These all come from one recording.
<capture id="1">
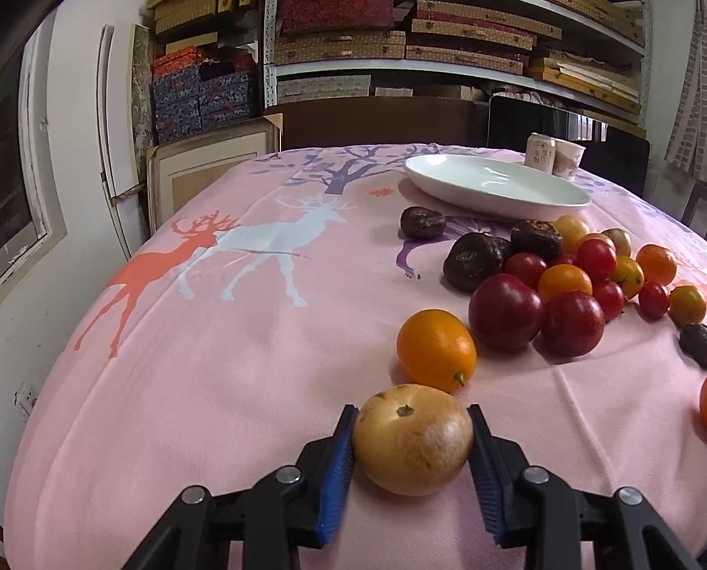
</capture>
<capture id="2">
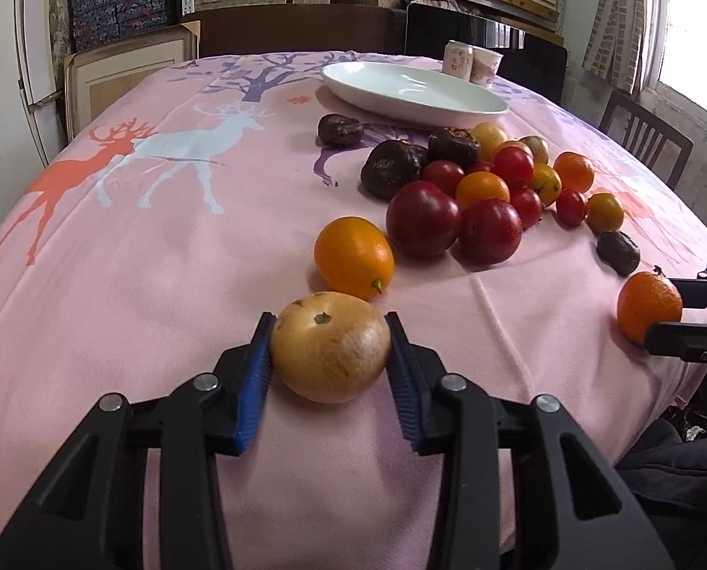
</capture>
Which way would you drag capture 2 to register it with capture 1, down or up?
Down
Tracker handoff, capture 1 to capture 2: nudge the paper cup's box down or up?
Up
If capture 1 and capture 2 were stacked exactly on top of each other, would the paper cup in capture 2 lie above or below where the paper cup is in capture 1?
Above
